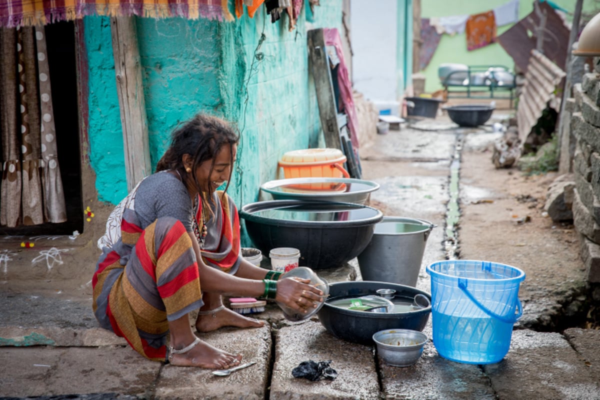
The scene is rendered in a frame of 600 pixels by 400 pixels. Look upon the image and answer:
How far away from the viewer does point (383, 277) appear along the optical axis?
4.19 metres

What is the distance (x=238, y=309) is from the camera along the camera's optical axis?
11.7 ft

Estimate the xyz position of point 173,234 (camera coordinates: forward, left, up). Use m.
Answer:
(2.79, 0.56, -0.15)

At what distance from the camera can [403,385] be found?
2848mm

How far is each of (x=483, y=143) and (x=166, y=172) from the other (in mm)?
9018

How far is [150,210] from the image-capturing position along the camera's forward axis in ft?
9.50

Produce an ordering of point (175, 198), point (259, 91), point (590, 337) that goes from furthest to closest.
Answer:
point (259, 91)
point (590, 337)
point (175, 198)

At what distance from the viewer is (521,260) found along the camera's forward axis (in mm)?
4922

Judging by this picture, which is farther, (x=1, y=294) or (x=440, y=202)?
(x=440, y=202)

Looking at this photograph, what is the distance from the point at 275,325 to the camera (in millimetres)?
3484

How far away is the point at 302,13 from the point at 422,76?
11499 millimetres

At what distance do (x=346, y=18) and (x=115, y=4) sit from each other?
29.3 ft

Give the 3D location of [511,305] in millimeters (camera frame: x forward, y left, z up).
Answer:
(3002, -1013, -505)

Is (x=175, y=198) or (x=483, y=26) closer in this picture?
(x=175, y=198)

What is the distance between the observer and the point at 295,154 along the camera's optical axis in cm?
542

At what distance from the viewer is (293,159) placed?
17.6ft

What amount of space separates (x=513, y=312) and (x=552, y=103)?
6.89 meters

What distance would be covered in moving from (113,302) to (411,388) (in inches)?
56.5

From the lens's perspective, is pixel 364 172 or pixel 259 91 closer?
pixel 259 91

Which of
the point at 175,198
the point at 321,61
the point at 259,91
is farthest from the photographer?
the point at 321,61

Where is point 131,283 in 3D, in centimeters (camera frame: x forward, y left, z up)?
(286, 77, -38)

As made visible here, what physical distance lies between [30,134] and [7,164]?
0.23 metres

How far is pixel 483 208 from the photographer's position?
6855 millimetres
